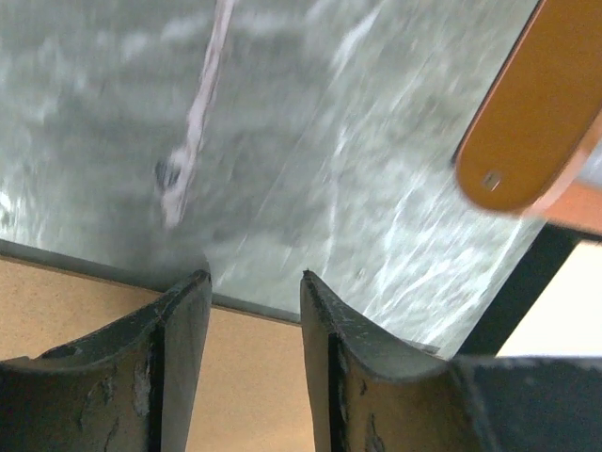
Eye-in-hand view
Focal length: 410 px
The spot at pixel column 203, row 269 appears at a camera distance of 14.4 cm.
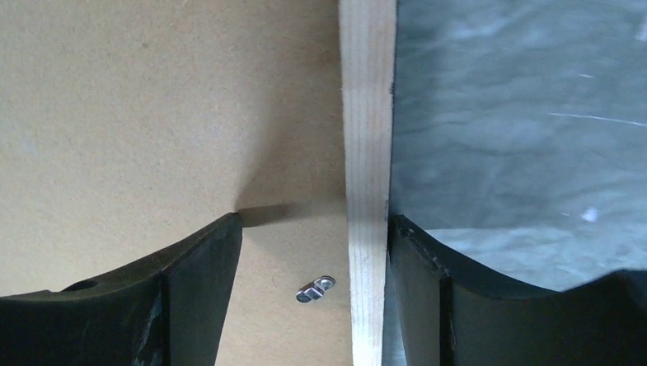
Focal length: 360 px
The spot at pixel column 231, row 181 appears at a camera distance of 14.9 cm.
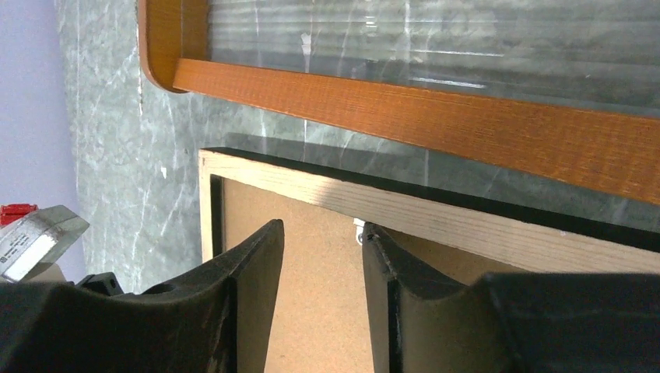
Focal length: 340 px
The spot at pixel column 307, row 141 appears at a camera distance of 18.6 cm.
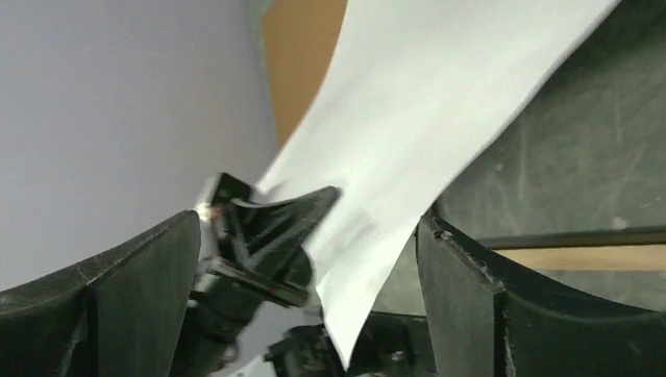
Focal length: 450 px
The spot at pixel column 626, row 63 appears at a camera distance of 27.3 cm.
